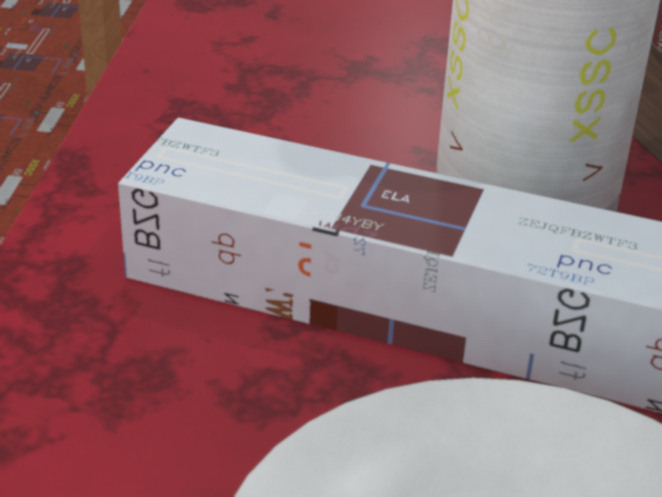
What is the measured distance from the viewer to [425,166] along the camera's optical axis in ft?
1.586

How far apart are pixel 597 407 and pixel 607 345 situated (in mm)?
22

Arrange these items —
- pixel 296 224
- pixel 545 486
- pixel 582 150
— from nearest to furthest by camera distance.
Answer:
pixel 545 486, pixel 296 224, pixel 582 150

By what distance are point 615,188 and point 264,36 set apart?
0.650 feet

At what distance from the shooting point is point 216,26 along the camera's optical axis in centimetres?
57.3

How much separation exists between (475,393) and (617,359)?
0.045m

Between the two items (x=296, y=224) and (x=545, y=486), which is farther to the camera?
(x=296, y=224)

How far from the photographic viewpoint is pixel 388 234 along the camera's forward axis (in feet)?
1.243

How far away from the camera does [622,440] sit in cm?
34.8

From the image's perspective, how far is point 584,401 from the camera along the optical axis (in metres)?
0.357

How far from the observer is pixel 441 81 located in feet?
1.768

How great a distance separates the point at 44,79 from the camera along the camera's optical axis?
2.244 m

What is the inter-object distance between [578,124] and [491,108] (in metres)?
0.028

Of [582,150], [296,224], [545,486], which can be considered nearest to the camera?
[545,486]

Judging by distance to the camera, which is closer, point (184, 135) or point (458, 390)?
point (458, 390)

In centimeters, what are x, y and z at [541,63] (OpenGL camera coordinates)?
(6.6, 5.8, -39.4)

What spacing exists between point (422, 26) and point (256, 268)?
0.732 feet

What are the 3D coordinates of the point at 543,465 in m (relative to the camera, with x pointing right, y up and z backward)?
(0.058, -0.060, -0.346)

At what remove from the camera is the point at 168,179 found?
1.310 feet

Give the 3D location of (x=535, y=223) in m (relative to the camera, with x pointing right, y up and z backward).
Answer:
(0.063, 0.008, -0.387)

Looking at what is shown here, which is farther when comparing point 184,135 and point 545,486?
point 184,135

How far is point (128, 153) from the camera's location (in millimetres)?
483

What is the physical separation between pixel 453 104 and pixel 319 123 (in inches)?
3.61
